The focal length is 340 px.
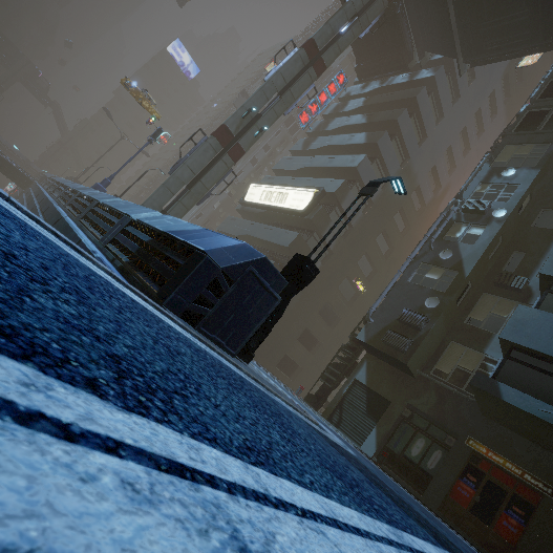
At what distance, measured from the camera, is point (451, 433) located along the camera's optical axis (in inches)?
504

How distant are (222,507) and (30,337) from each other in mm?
702

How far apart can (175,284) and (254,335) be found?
2.57 metres

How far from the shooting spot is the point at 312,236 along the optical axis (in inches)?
1086

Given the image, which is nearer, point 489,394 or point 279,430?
point 279,430

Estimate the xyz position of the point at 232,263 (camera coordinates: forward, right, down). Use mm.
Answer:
(6548, -828, -221)

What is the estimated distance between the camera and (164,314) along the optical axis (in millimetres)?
4779

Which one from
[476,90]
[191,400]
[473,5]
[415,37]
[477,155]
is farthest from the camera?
[477,155]

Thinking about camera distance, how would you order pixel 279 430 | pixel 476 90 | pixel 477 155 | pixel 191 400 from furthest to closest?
pixel 477 155, pixel 476 90, pixel 279 430, pixel 191 400

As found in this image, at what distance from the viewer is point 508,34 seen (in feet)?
71.5

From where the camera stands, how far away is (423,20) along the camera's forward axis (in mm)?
27426

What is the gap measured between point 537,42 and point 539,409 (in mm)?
23797

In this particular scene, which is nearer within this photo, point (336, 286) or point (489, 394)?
point (489, 394)

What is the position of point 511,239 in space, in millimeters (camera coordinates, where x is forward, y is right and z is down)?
(16632, 12084, -1859)

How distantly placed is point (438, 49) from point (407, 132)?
6.18 metres

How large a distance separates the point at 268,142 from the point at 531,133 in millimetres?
40044

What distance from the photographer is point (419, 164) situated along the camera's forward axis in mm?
32192

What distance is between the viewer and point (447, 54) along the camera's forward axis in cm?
2649

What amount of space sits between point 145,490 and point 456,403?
1551cm

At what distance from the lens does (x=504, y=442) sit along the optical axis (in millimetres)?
11463

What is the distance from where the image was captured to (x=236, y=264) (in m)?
6.59

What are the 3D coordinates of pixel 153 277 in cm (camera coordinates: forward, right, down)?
(724, -255, 5)

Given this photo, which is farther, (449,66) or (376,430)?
(449,66)
